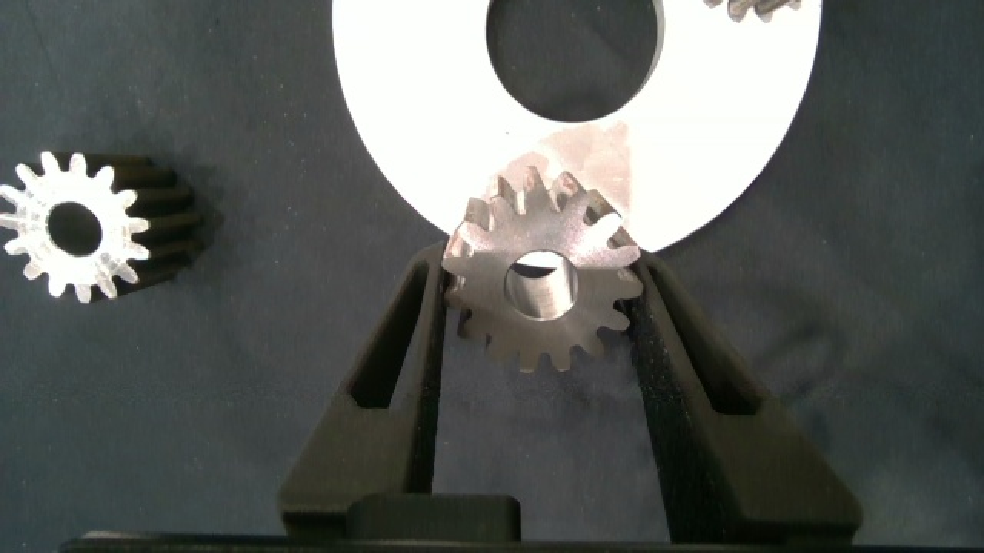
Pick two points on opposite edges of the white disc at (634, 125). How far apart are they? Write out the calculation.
Real size ~ 12.9 cm
Endpoints: (357, 125), (787, 125)
Size in pixels = 787 - 357 = 430 px
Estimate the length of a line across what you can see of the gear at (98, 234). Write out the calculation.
Real size ~ 3.7 cm
Endpoints: (96, 285), (102, 155)
Size in pixels = sqrt((102 - 96)**2 + (285 - 155)**2) = 130 px
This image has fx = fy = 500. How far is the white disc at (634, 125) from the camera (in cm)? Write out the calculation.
Depth = focal length * real size / size in pixels = 500 * 12.9 / 430 = 15.0 cm
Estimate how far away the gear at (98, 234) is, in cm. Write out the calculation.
Depth = focal length * real size / size in pixels = 500 * 3.7 / 130 = 14.2 cm
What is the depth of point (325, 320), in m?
0.167
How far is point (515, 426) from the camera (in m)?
0.176
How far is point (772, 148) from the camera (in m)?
0.150
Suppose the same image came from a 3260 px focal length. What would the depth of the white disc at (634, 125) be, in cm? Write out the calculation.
Depth = focal length * real size / size in pixels = 3260 * 12.9 / 430 = 97.8 cm
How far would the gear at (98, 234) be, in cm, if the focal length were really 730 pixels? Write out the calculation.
Depth = focal length * real size / size in pixels = 730 * 3.7 / 130 = 20.8 cm
